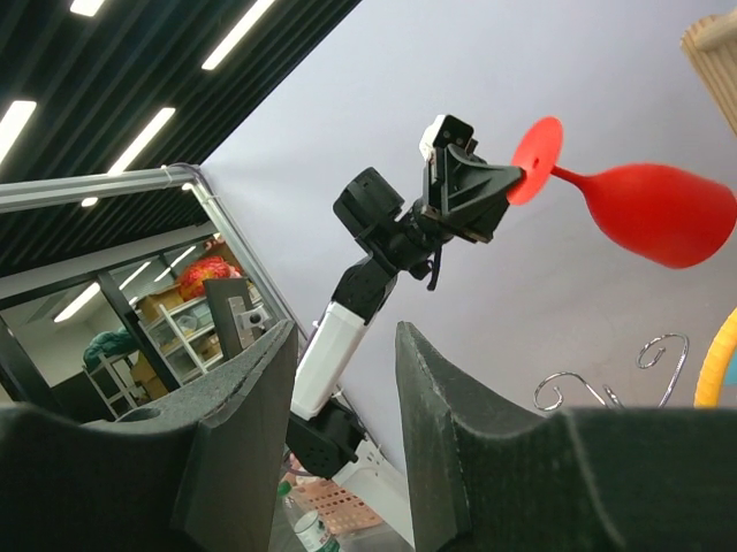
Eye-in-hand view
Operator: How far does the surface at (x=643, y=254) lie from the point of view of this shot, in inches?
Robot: Somewhere near 15.4 inches.
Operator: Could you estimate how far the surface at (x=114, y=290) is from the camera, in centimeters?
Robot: Approximately 436.4 centimeters.
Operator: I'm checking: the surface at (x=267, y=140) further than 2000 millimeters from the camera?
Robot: No
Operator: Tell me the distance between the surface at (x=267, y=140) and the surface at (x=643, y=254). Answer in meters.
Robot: That's roughly 0.729 meters.
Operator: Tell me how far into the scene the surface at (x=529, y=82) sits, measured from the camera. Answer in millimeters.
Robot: Depth: 699 millimeters.
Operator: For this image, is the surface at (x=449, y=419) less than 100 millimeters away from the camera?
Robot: Yes
